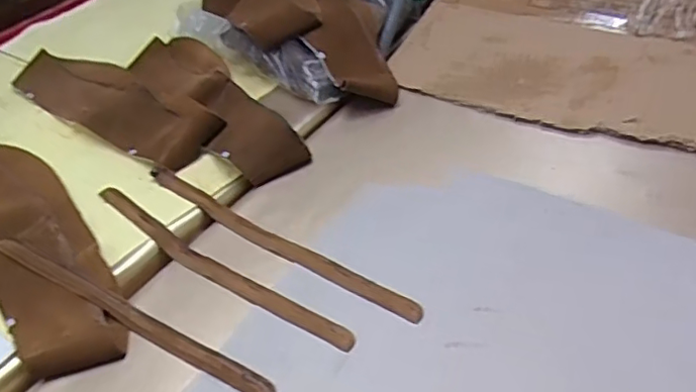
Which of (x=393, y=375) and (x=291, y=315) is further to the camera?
(x=291, y=315)

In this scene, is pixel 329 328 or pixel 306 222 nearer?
pixel 329 328

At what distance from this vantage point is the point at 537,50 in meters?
0.73

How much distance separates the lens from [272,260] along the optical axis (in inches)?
21.31

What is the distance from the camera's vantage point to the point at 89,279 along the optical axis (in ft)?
1.71

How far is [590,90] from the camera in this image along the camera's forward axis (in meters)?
0.66

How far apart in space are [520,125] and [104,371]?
0.47 meters

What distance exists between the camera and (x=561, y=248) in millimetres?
521

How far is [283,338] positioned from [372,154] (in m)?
0.24

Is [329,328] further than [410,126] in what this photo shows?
No

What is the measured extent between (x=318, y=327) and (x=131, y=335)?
0.15 meters

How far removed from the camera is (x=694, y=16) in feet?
2.33

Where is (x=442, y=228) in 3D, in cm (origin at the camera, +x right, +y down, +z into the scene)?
(8.6, 3.0, 55.1)

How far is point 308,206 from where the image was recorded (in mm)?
590

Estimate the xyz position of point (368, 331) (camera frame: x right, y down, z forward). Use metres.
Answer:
(0.016, 0.106, 0.474)

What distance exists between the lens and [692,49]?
681 mm

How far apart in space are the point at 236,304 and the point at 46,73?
48.1 centimetres

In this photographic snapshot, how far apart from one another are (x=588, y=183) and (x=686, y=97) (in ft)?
0.49

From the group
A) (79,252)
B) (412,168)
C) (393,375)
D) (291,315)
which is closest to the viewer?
(393,375)

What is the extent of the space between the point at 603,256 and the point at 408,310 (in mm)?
173

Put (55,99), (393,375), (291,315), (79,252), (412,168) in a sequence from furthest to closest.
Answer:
(55,99) > (412,168) > (79,252) > (291,315) > (393,375)

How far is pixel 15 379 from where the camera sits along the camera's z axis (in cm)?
46.1

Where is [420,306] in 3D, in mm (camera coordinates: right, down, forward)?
(58, 89, 490)
